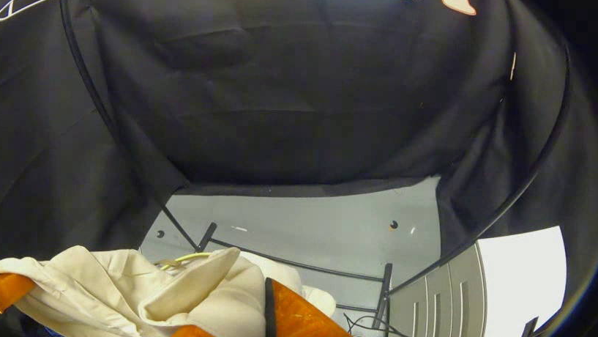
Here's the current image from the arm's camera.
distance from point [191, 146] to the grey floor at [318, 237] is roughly 31 inches
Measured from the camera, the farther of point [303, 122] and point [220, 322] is point [303, 122].
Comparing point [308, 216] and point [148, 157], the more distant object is point [308, 216].
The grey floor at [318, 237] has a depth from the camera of 43 inches.
